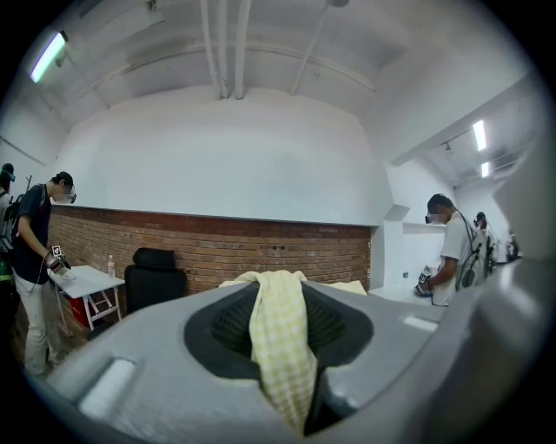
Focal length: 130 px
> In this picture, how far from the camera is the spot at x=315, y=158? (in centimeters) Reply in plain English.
Seen from the camera, the spot at x=315, y=158 lies at a depth of 119.0 cm.
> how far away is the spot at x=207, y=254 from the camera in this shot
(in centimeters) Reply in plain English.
Seen from the camera, the spot at x=207, y=254 lies at a depth of 101.2 cm.
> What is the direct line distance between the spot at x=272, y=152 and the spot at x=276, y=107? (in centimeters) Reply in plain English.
A straight line from the spot at x=272, y=152 to the spot at x=276, y=107 would be 65.7 cm long.
